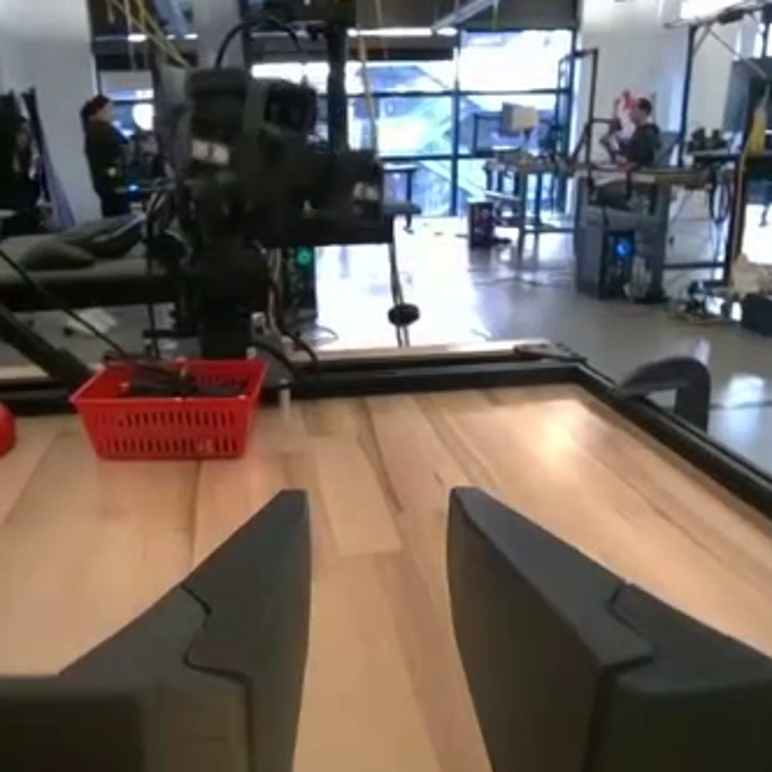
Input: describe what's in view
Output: An open gripper over a wooden tabletop with a red basket near the far edge, a black robot arm behind it, and people at workstations in a bright lab.
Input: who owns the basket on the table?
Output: can't tell from a photo
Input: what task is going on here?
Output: no clear task, gripper is open and empty
